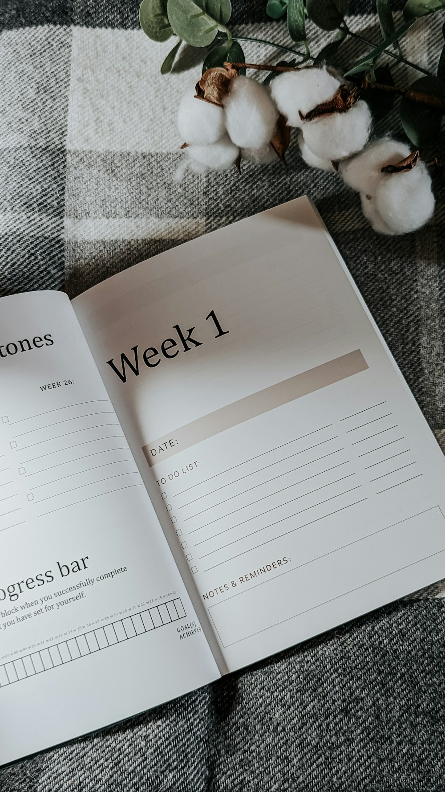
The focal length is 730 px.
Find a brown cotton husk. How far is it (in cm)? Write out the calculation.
Location: (334, 104)
Endpoints: (301, 120), (358, 91)
Apparent size = √((358 − 301)² + (120 − 91)²) = 64 px
True size ≈ 3.1 cm
Depth = focal length × true size / apparent size = 730 × 3.1 / 64 = 35.4 cm
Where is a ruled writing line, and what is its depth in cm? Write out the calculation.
Location: (260, 471)
Endpoints: (178, 507), (343, 448)
Apparent size = √((343 − 178)² + (507 − 448)²) = 175 px
True size ≈ 9.2 cm
Depth = focal length × true size / apparent size = 730 × 9.2 / 175 = 38.4 cm
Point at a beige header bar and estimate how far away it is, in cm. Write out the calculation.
Location: (255, 406)
Endpoints: (146, 455), (362, 357)
Apparent size = √((362 − 146)² + (455 − 357)²) = 237 px
True size ≈ 12.7 cm
Depth = focal length × true size / apparent size = 730 × 12.7 / 237 = 39.1 cm
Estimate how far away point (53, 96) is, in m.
0.44
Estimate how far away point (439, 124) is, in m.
0.39
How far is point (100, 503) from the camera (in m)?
0.38
